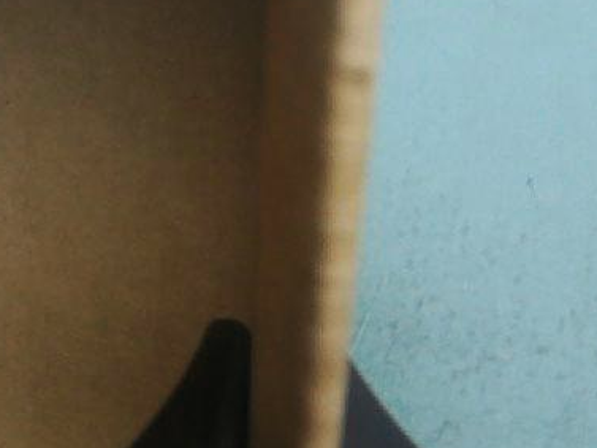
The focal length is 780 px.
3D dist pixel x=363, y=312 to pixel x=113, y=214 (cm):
18
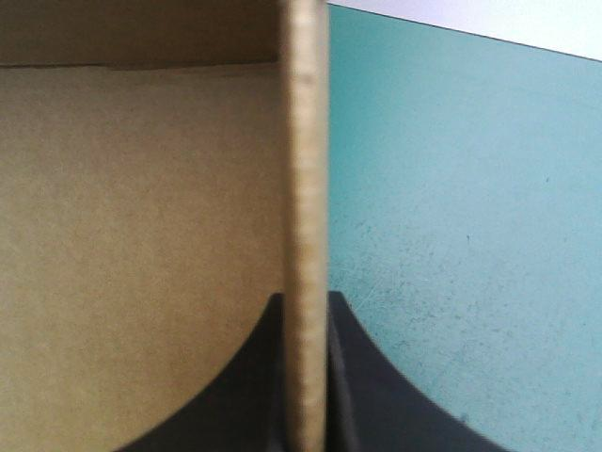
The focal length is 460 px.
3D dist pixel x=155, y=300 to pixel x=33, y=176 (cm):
6
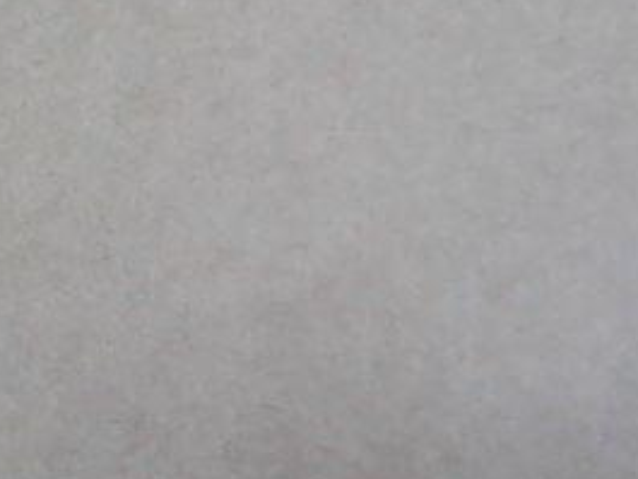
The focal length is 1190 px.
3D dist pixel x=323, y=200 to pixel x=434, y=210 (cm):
2
